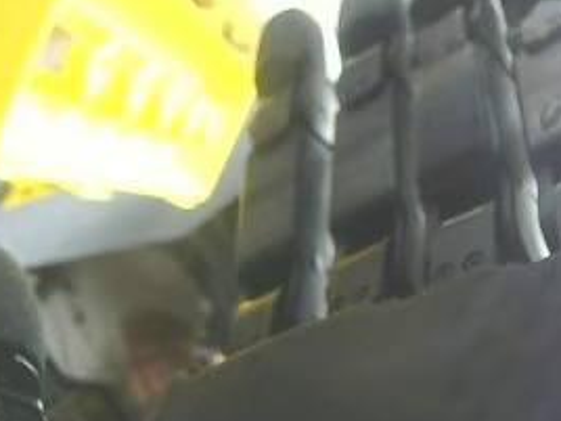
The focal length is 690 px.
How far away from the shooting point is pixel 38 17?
22.1 centimetres

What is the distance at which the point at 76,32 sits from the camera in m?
0.263

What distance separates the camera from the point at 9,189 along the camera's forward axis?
1.378 feet

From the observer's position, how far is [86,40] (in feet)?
0.879

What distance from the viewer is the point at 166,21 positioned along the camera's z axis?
307mm

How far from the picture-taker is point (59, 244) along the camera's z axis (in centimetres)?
55.4
